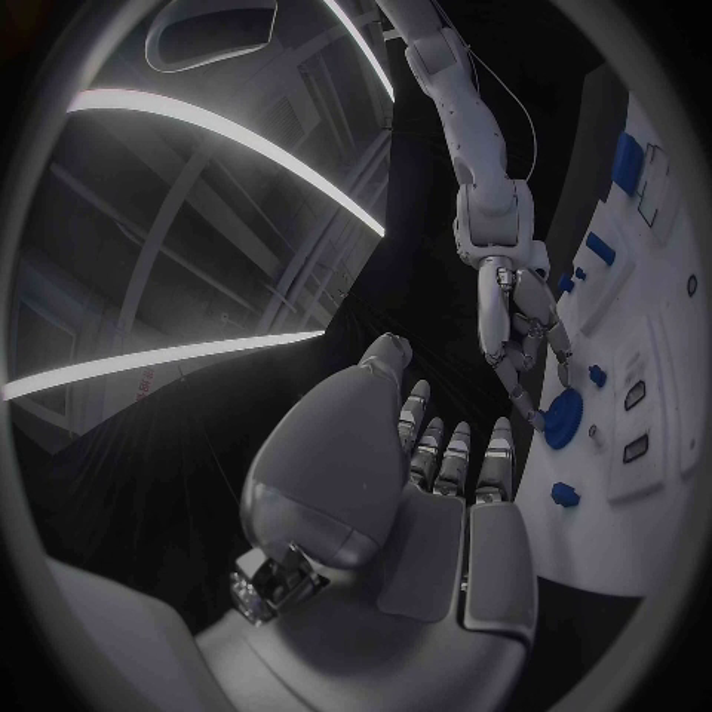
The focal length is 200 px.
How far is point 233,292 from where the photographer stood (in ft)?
6.880

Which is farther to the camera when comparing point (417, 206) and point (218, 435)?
point (417, 206)

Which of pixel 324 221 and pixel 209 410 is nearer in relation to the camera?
pixel 209 410

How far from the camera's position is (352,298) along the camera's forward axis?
1546 millimetres

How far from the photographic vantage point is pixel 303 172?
1.342 meters

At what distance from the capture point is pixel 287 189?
2.058 meters

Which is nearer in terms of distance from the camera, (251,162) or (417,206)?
(417,206)

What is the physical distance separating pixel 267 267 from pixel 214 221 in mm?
791

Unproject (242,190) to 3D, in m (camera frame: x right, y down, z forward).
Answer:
(-1.274, -1.484, 1.724)

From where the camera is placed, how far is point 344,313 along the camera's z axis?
153.7 cm

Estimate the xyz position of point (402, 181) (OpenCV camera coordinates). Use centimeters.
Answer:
(34.1, -107.7, 129.4)

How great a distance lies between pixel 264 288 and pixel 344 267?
1269 millimetres

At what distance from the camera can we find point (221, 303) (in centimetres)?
204.7

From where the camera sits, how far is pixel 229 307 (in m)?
2.130

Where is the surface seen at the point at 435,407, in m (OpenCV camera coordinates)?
(0.411, 0.207, 1.014)

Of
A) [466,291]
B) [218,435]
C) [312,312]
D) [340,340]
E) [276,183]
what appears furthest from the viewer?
[312,312]

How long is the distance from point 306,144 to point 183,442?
267.9 cm

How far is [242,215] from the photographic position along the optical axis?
6.051ft

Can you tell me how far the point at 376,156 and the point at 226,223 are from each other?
2277 millimetres

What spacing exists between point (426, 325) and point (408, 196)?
81.0cm

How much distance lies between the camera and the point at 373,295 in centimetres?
148.8

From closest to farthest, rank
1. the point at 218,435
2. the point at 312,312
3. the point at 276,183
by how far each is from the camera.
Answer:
the point at 218,435
the point at 276,183
the point at 312,312

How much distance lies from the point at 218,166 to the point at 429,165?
2.021 m
